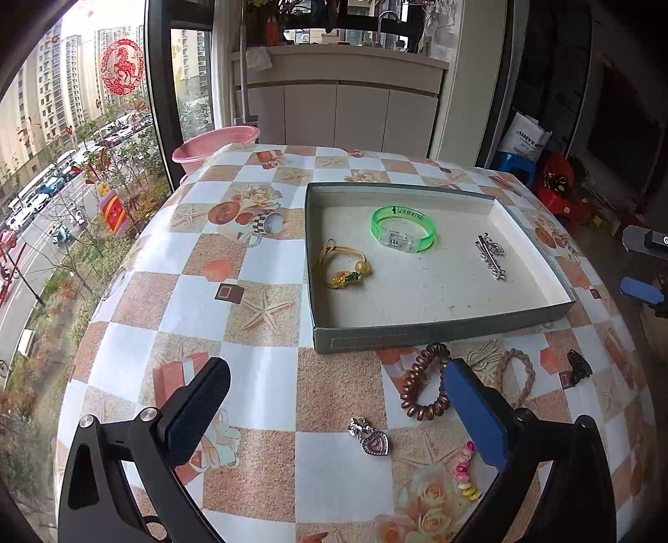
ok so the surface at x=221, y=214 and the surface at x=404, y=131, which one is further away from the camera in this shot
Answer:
surface at x=404, y=131
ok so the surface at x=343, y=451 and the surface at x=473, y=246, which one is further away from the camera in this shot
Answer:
surface at x=473, y=246
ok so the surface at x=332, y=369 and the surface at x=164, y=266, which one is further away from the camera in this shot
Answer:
surface at x=164, y=266
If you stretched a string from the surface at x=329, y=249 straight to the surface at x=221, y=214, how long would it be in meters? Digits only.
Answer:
0.16
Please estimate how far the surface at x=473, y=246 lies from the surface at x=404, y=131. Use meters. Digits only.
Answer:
1.34
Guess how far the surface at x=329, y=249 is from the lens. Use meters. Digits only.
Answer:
0.26
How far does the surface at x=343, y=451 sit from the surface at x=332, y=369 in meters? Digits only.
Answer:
0.06
